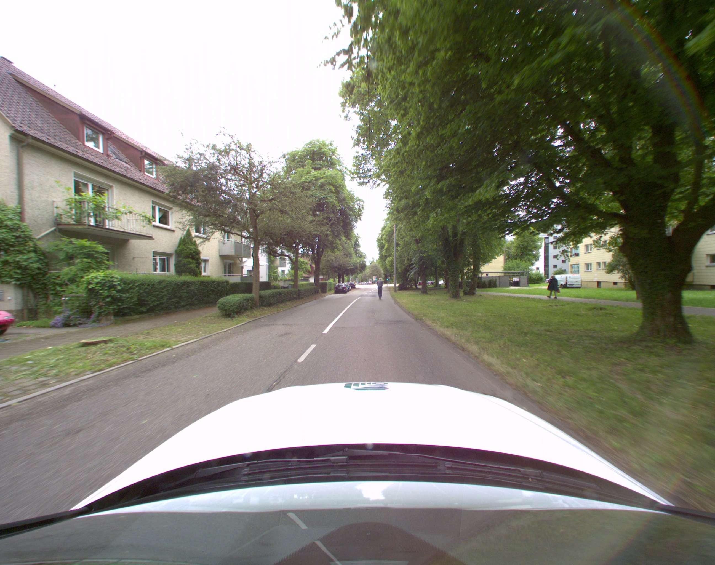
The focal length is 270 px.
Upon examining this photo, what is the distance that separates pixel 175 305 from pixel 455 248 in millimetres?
17814

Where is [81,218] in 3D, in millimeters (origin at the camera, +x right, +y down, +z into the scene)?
(-11137, -2436, 10592)

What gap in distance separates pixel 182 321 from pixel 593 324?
1434cm

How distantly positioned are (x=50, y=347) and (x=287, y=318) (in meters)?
6.72

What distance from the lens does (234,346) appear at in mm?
6495

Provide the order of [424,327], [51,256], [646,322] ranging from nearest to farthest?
[646,322], [424,327], [51,256]

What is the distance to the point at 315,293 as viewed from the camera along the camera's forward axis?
29.8 m

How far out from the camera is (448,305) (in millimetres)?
15851

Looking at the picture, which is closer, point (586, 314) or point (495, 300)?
point (586, 314)

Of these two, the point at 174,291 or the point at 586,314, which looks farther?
the point at 174,291

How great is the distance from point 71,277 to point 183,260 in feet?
22.7

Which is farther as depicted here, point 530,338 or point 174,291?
point 174,291

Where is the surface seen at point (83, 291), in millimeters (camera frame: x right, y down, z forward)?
(-10109, 363, 9705)

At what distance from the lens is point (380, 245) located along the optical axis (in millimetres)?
51950

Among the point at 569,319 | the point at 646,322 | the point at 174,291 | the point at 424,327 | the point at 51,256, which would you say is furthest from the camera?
the point at 174,291

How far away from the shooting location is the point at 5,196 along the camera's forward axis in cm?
917

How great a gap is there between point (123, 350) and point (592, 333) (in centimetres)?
1127

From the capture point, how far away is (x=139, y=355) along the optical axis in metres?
5.59

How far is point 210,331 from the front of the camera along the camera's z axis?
28.0 ft

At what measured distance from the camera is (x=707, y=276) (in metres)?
22.3

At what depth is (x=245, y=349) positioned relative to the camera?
6259mm

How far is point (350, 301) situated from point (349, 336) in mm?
13377

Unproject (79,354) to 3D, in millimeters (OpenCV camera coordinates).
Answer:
(-5417, 1387, 5120)
